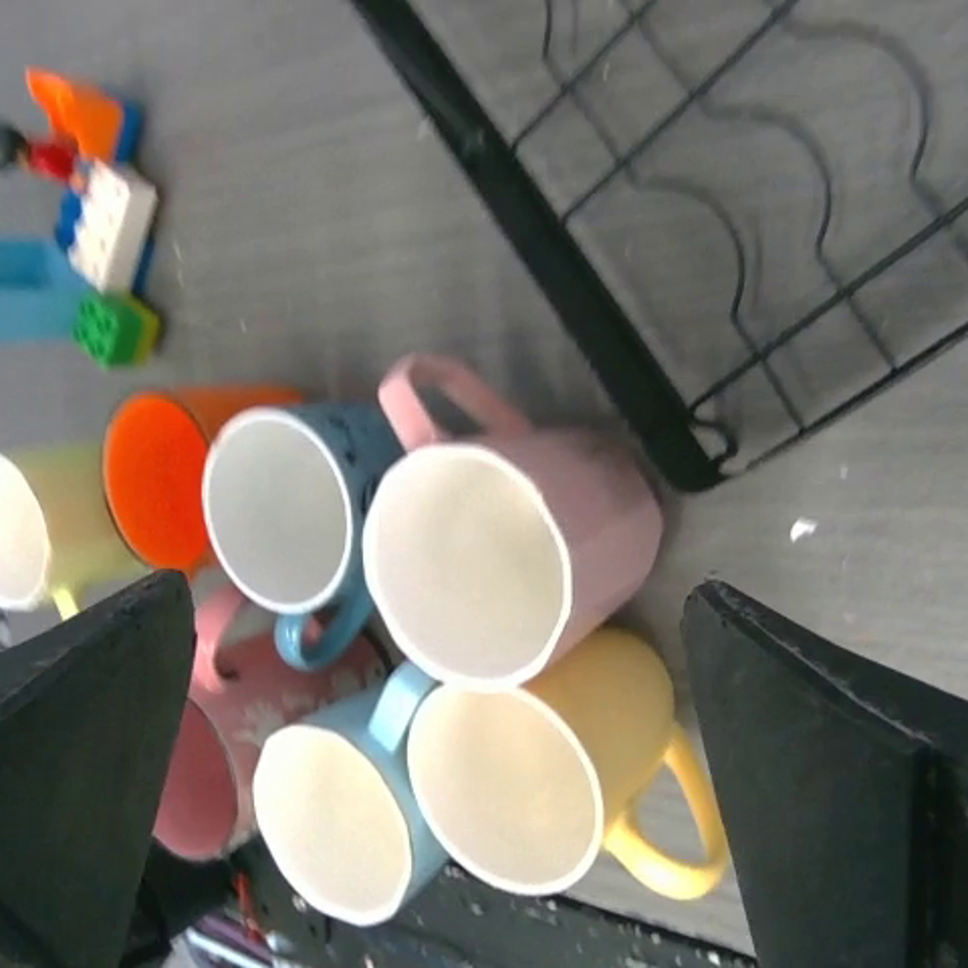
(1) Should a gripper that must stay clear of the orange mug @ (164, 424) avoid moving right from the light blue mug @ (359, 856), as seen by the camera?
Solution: no
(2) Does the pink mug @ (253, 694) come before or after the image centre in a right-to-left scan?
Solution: after
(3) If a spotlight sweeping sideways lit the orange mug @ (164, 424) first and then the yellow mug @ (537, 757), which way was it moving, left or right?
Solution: right
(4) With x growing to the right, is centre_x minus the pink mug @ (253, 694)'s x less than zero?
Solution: no
